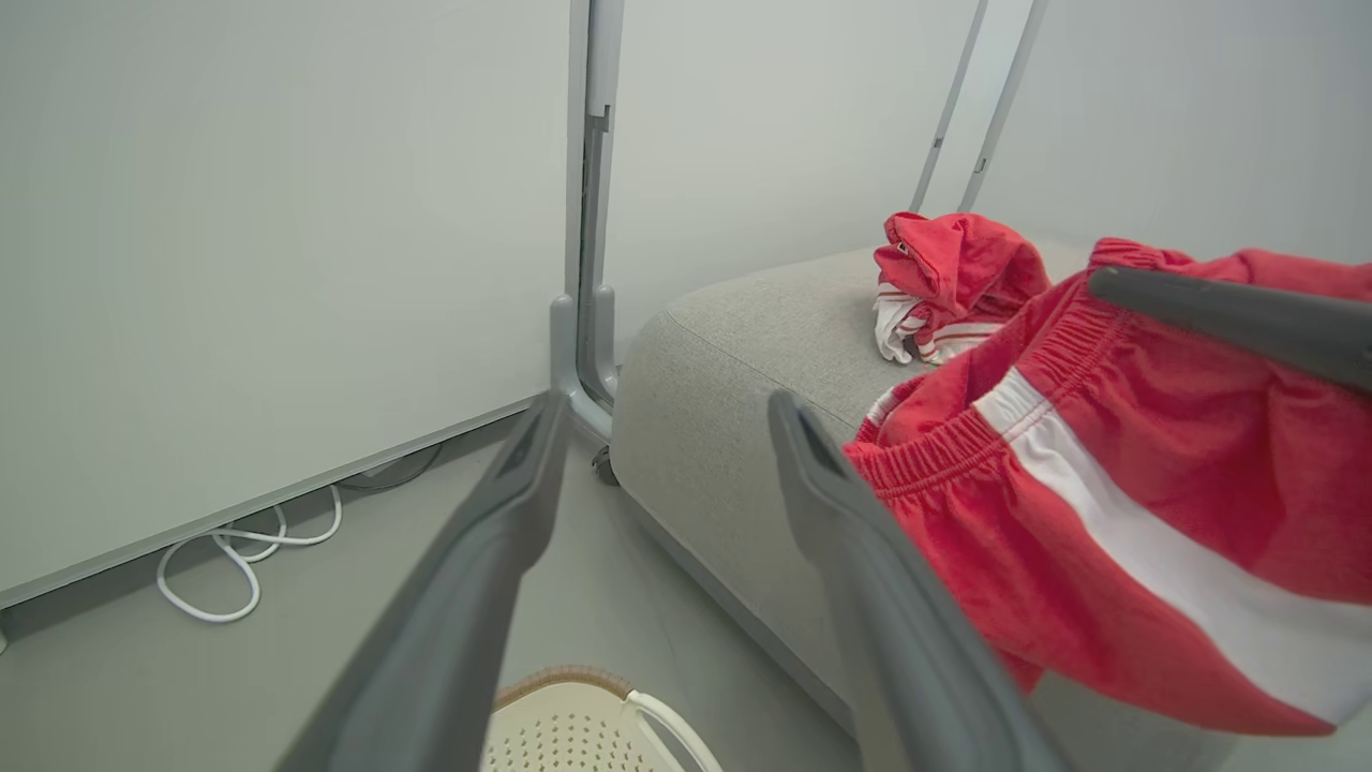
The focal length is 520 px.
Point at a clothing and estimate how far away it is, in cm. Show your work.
Location: (1112, 468)
Edges: (1108, 239), (1108, 695)
Apparent size = 695 - 239 = 456 px
Actual size: about 14.7 cm
Distance from the camera = focal length * actual size / apparent size = 520 * 14.7 / 456 = 16.8 cm
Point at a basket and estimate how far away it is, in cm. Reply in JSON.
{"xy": [569, 725], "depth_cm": 40.8}
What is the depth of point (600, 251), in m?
0.79
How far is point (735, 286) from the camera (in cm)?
59.9
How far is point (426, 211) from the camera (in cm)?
58.8
